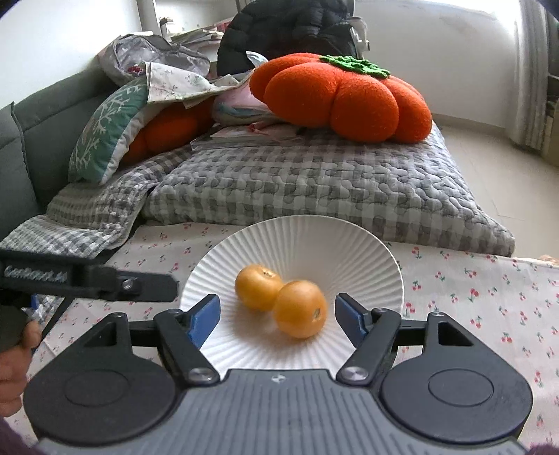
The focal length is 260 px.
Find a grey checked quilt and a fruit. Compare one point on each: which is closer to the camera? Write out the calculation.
Grey checked quilt: at (404, 193), depth ≈ 30.0 cm
Fruit: at (299, 312), depth ≈ 20.9 cm
Depths: 20.9 < 30.0
Closer to the camera: fruit
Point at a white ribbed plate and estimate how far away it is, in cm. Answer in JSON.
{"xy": [334, 253], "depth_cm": 27.9}
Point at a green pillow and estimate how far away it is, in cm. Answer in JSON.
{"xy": [107, 136], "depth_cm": 44.5}
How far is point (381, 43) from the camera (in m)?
1.516
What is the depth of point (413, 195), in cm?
29.4
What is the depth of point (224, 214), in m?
0.392
